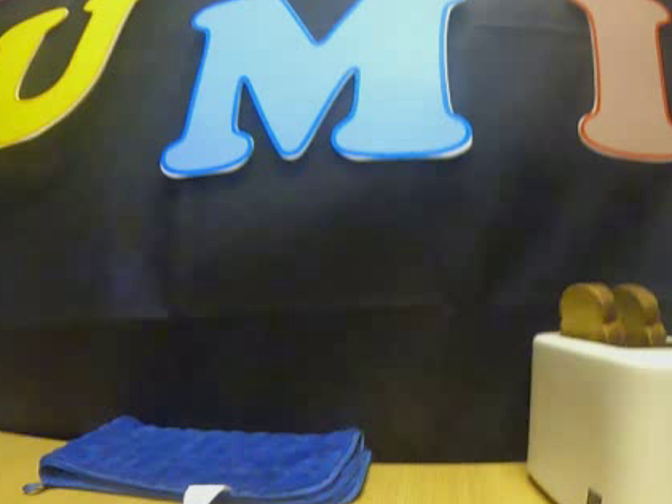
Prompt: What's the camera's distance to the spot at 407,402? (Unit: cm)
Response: The depth of the spot at 407,402 is 52.2 cm.

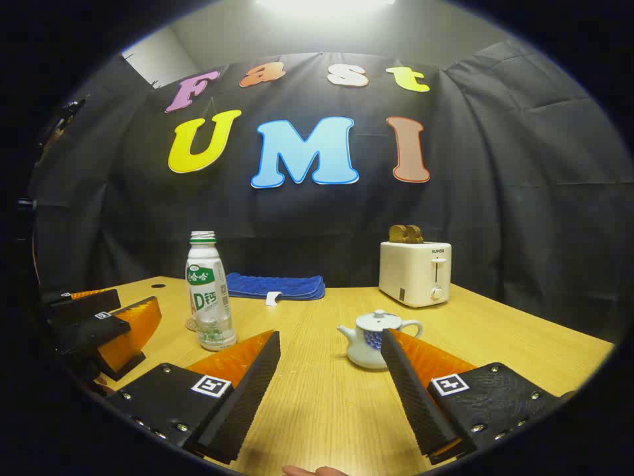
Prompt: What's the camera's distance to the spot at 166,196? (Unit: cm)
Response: The depth of the spot at 166,196 is 64.2 cm.

